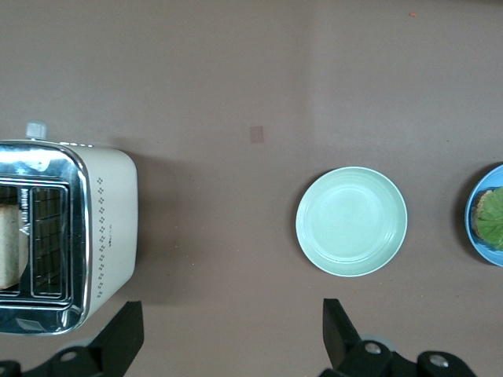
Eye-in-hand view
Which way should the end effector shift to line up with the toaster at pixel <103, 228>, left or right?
left
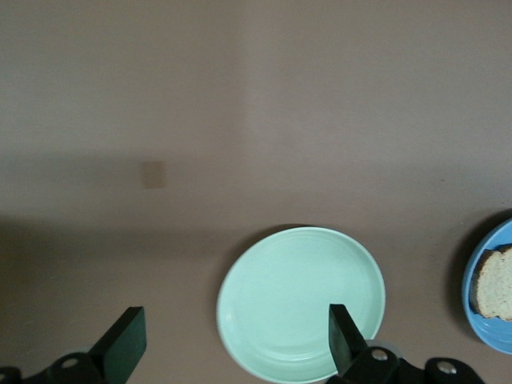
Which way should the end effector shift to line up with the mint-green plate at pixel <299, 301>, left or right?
right
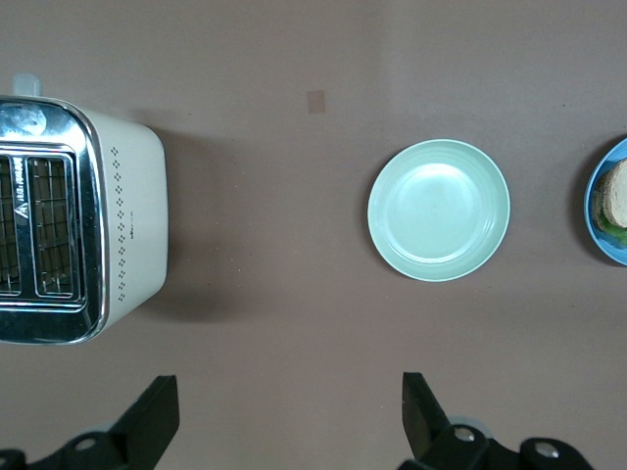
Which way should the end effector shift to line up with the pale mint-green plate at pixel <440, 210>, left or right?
right
